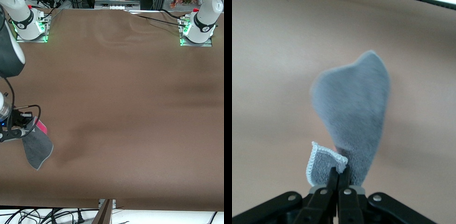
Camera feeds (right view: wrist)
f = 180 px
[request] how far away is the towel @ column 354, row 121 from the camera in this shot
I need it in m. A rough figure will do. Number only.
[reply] 0.20
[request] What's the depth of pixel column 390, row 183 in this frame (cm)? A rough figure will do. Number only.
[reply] 48
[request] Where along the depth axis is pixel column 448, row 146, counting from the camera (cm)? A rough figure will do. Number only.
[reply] 47
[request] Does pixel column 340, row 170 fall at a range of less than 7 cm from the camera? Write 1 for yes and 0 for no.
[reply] 0
